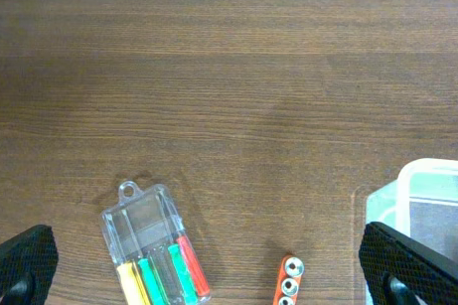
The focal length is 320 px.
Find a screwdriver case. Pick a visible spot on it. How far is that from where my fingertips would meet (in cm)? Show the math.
Where the fingertips would meet: pixel (207, 241), depth ≈ 9.5 cm
Screwdriver case: pixel (160, 271), depth ≈ 29.8 cm
Ahead = object depth - fingertip depth = 29.8 - 9.5 = 20.3 cm
Right of the fingertips ≈ -4.5 cm
Down from the fingertips ≈ 10.0 cm
Distance = √(ahead² + right² + down²) = √(20.3² + (-4.5)² + 10.0²) = 23.1 cm
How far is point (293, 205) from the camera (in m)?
0.31
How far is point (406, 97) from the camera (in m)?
0.34
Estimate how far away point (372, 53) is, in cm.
35.9
